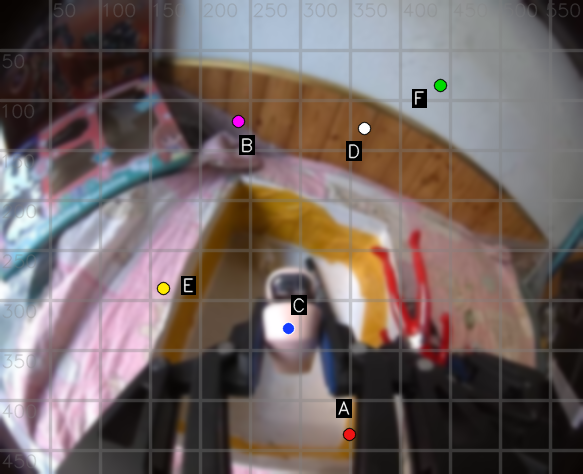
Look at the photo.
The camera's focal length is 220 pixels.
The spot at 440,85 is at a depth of 34 cm.
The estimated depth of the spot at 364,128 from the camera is 48 cm.
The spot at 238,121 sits 50 cm from the camera.
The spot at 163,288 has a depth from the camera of 29 cm.
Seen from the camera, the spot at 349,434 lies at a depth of 20 cm.
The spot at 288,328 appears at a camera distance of 9 cm.
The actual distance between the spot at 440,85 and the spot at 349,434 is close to 70 cm.
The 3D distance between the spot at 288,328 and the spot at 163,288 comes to 27 cm.
